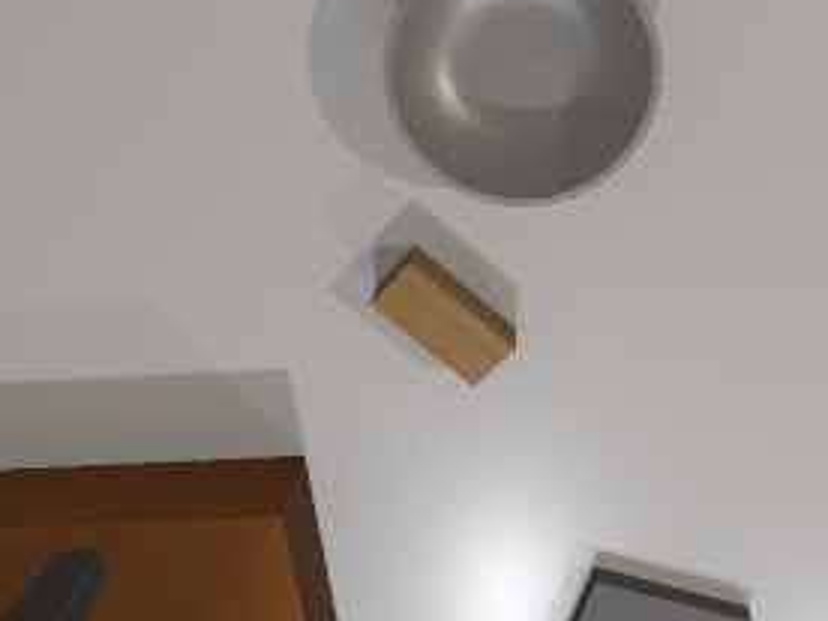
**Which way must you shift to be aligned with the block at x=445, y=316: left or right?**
Left.

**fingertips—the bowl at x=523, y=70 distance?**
243 mm.

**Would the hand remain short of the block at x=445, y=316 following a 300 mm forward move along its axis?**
No.

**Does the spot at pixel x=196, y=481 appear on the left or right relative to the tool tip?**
Left.

